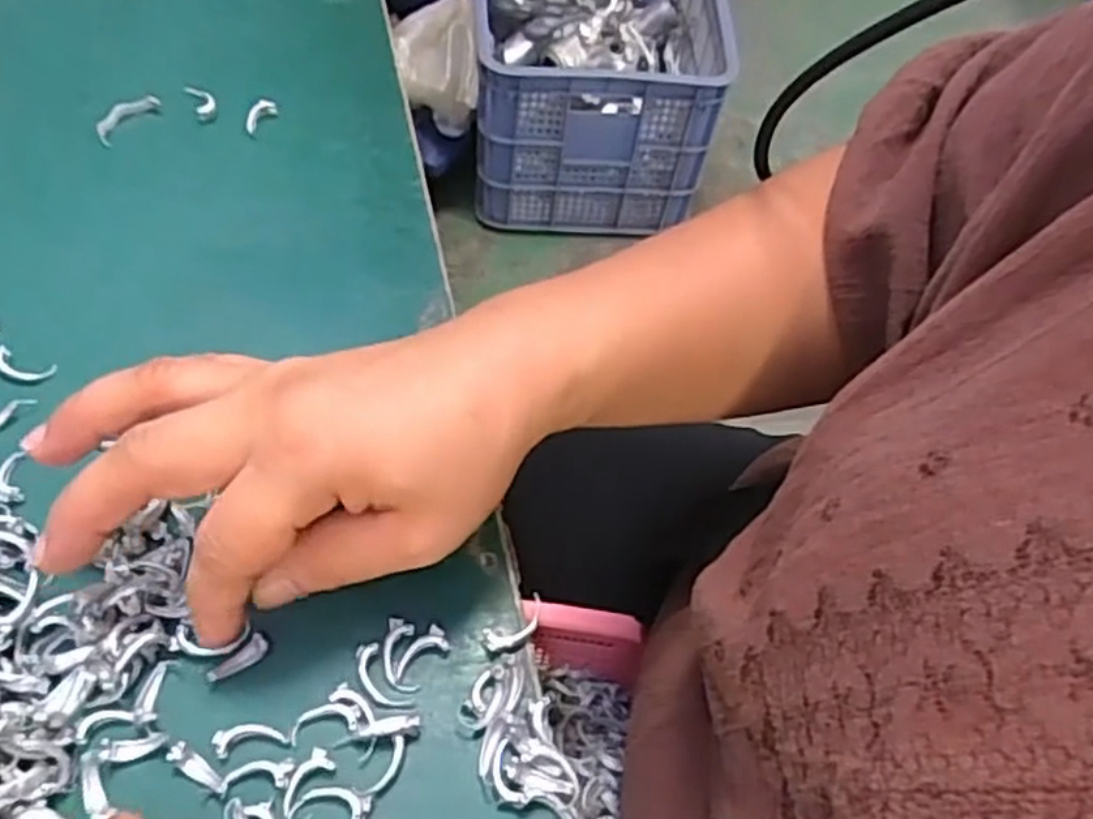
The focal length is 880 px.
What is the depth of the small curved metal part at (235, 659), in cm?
26.9
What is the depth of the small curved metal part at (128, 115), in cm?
40.7
